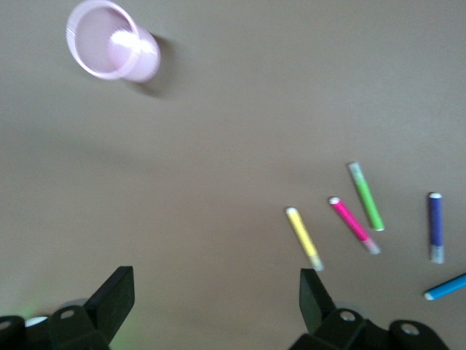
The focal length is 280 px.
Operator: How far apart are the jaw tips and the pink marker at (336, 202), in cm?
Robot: Roughly 36.9 cm.
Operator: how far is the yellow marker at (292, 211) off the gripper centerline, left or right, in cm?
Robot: Right: 10.9 cm.
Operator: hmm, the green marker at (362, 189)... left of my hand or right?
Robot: Right.
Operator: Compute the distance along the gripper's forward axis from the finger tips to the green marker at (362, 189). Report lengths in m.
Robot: Roughly 0.310 m.
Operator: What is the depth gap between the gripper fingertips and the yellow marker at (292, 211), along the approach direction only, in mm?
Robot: Roughly 325 mm.
